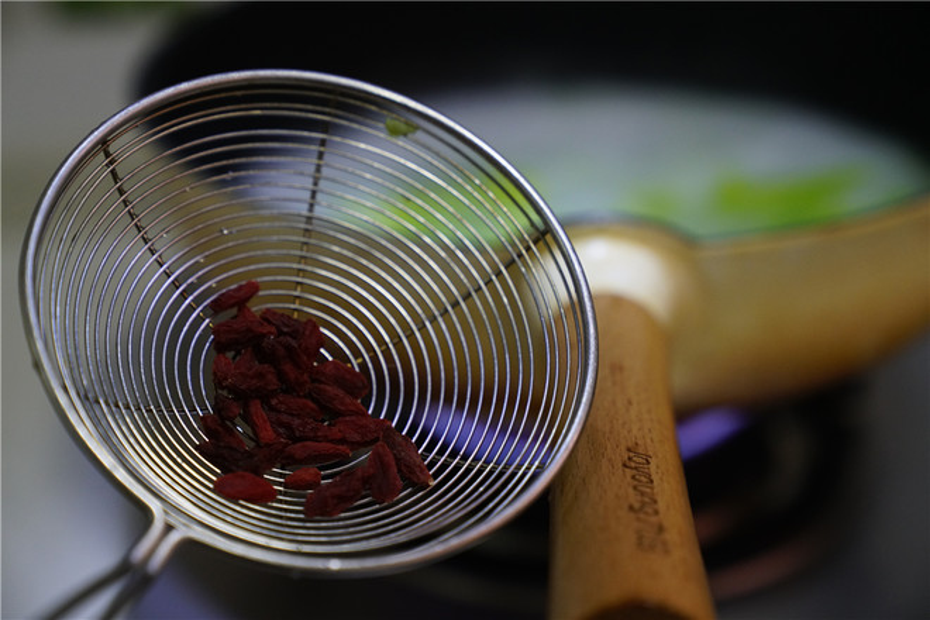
object length the dried goji berry at 313,453: 1.4 centimetres
the concentric wire ring at 327,258 width across: 13.3 centimetres
the pile of goji berries grip opening: 3.8 centimetres
the pile of goji berries longest dimension: 5.5 centimetres
